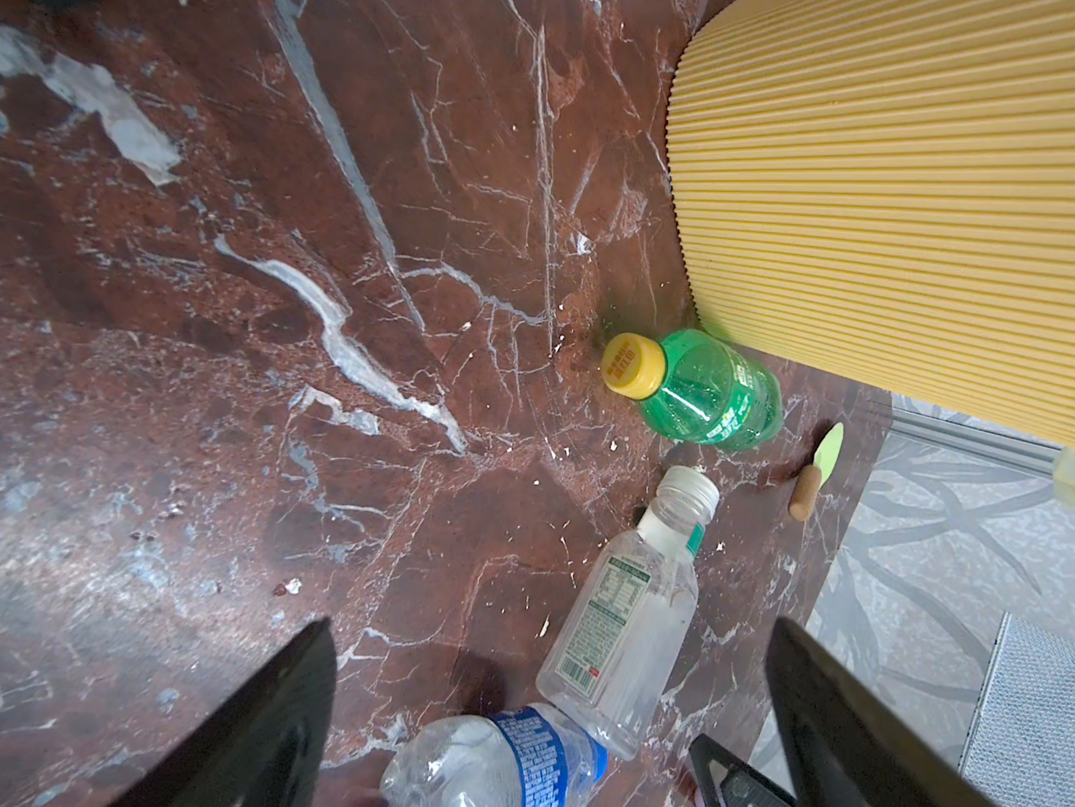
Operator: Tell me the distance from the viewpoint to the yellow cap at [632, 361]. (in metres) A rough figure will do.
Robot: 0.25 metres from the camera.
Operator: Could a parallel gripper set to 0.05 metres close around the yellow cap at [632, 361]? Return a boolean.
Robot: true
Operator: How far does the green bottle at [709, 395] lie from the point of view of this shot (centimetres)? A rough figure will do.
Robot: Its depth is about 27 centimetres.
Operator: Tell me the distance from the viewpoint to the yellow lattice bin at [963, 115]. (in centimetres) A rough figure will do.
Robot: Close to 18 centimetres.
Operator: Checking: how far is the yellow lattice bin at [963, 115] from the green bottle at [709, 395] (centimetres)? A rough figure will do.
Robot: roughly 15 centimetres
